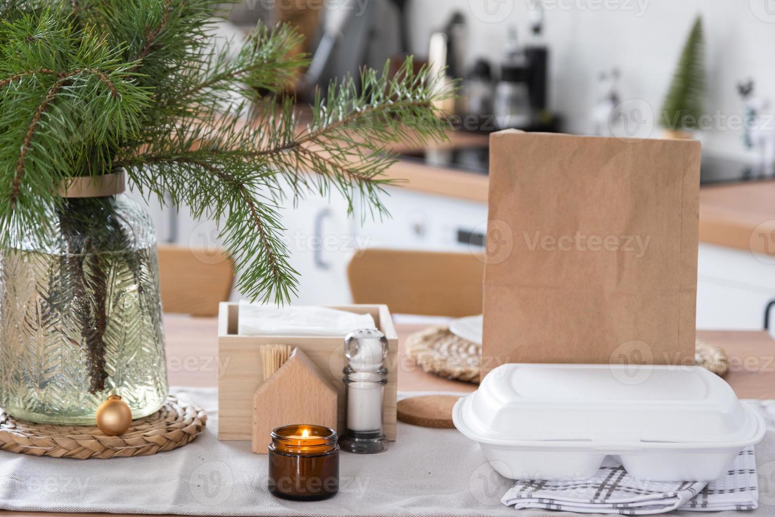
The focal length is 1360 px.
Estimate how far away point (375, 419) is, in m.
1.17
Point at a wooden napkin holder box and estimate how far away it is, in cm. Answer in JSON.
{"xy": [316, 348], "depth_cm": 117.9}
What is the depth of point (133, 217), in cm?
114.6
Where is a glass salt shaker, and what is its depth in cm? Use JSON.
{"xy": [364, 391], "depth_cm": 115.0}
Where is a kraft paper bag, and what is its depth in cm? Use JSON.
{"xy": [591, 251], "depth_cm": 115.7}
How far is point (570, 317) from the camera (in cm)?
116.6
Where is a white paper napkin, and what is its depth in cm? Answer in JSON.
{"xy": [299, 321], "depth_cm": 122.2}
